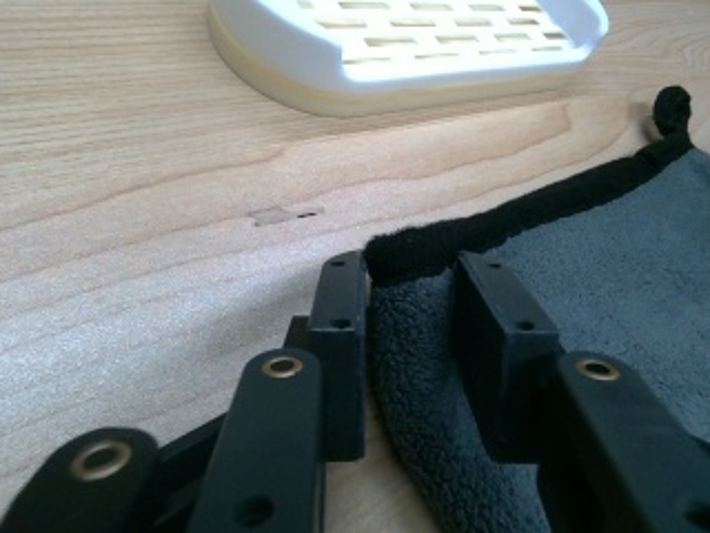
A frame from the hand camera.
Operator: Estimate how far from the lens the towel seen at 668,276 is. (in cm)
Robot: 15.9
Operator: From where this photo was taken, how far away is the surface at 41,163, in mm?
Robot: 108
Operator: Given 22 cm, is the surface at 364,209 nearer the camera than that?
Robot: yep
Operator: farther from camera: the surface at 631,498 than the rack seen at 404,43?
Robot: nope
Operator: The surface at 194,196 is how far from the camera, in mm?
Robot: 117
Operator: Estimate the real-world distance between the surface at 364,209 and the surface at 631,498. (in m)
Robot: 0.099
